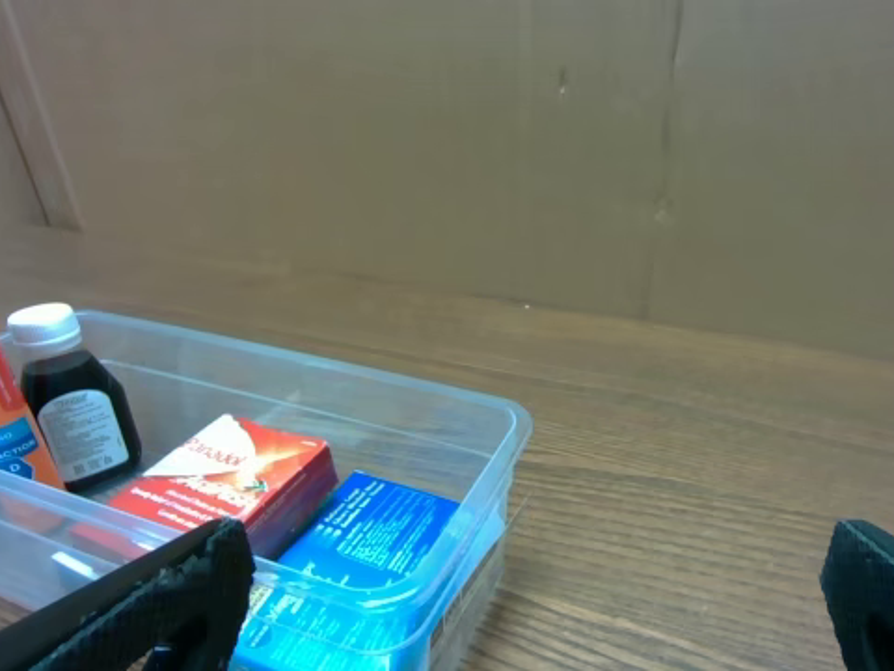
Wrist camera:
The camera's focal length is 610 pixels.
Which way must you shift to be aligned with the container at (429, 435): left or right? Tell me briefly.
=> I'm going with left.
how far till the fingertips are even with the container at (429, 435)
Answer in centimetres. Tell me briefly.
=> 19.9 cm along the approach axis.
